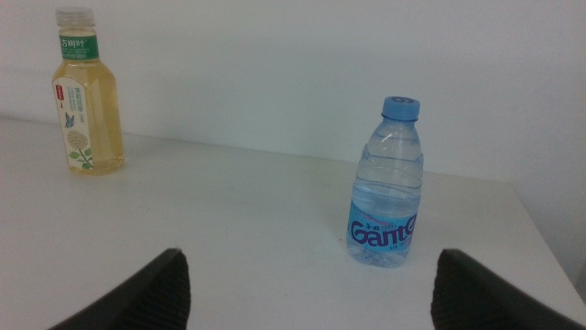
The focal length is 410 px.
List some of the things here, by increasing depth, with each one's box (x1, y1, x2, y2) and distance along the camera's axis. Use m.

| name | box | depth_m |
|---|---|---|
| clear blue water bottle | [347, 96, 423, 268] | 0.376 |
| yellow tea bottle | [53, 7, 125, 175] | 0.502 |

